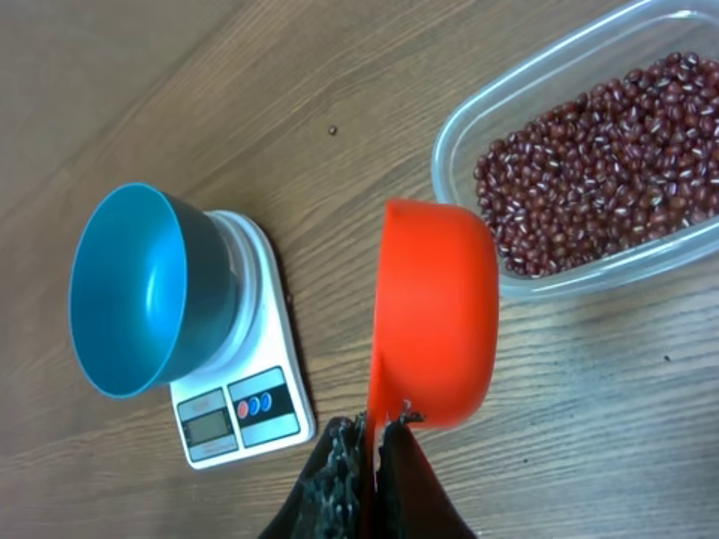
Between the beans seen at (625,156) and the glossy orange-red plastic scoop seen at (438,316), the one that lies farther from the camera is the beans.
Between the point at (348,399) and the point at (26,367), the one that lies farther from the camera is the point at (26,367).
Between the point at (237,381) and the point at (671,434), the one that lies farther from the camera is the point at (237,381).
Between the point at (596,72) and the point at (387,187), the one that lies farther from the camera is the point at (387,187).
The estimated distance from the glossy orange-red plastic scoop seen at (438,316) to the point at (173,114) is 54.1 cm.
From the point at (26,367) to the beans seen at (625,156) it is 78.5 cm.
Taking depth into account, the point at (237,381) and the point at (348,399) are 10.4 cm apart.
Taking depth into account, the point at (596,72) and the point at (671,434) are 19.6 cm apart.
